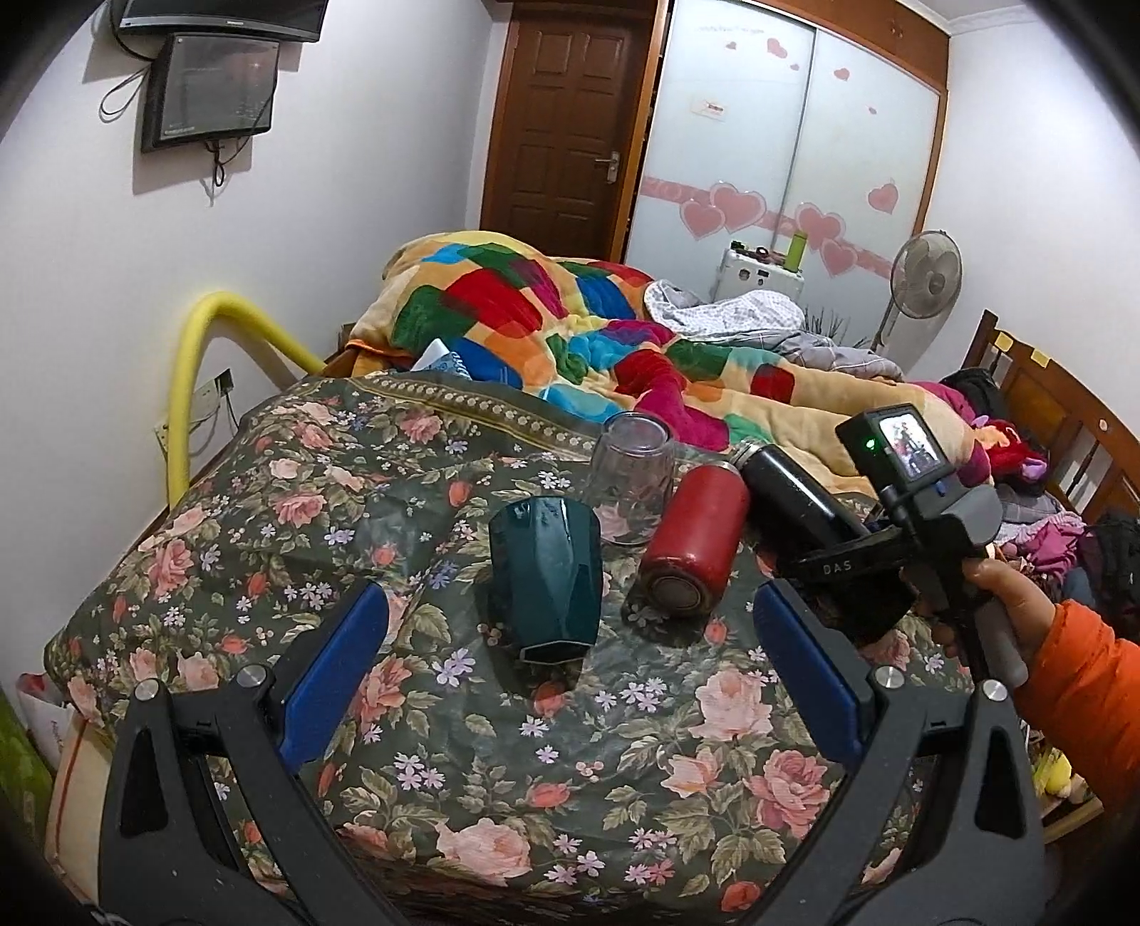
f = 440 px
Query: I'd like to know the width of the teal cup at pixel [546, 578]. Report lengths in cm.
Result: about 6.5 cm
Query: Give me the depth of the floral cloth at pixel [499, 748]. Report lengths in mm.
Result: about 204 mm
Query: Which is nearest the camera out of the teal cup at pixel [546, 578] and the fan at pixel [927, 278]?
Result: the teal cup
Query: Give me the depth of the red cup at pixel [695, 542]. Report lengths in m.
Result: about 0.267 m
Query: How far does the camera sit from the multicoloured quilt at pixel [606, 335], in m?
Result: about 0.849 m
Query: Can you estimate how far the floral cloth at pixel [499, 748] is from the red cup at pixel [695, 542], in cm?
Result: about 17.3 cm
